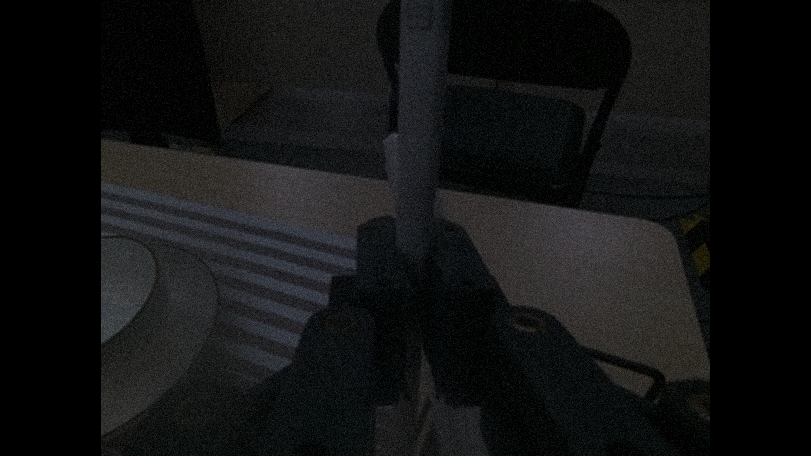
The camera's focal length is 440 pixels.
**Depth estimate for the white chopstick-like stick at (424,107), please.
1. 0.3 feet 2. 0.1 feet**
1

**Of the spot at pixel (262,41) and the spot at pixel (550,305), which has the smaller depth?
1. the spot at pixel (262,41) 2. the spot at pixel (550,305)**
2

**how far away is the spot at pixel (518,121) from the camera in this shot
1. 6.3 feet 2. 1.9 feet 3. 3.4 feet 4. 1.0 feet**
3

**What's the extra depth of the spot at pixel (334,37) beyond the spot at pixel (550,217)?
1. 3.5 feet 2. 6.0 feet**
1

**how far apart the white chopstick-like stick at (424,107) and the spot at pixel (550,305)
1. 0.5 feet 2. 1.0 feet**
2

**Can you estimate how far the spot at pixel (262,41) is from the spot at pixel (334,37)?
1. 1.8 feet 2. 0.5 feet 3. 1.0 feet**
3

